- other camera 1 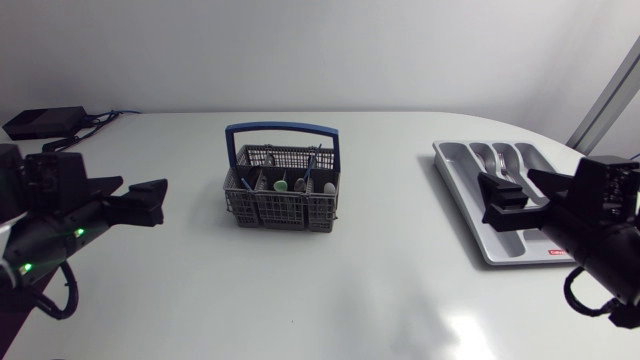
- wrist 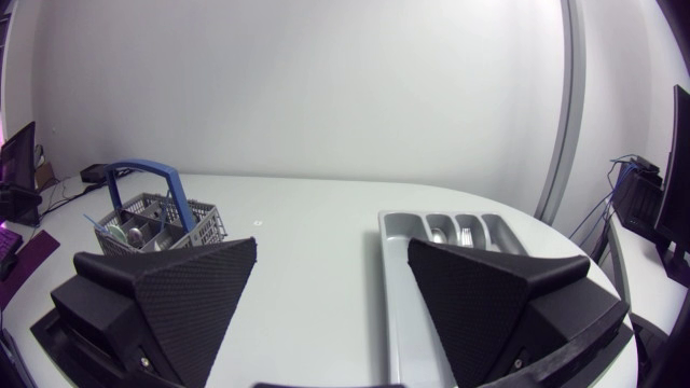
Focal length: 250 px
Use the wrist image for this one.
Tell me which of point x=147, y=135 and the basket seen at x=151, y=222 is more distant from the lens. point x=147, y=135
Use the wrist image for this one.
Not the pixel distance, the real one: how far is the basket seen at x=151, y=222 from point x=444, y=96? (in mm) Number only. 774
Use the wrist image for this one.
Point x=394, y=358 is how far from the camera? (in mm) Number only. 212
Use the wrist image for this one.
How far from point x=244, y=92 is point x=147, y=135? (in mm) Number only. 505
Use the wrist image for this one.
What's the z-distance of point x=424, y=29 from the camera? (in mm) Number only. 572
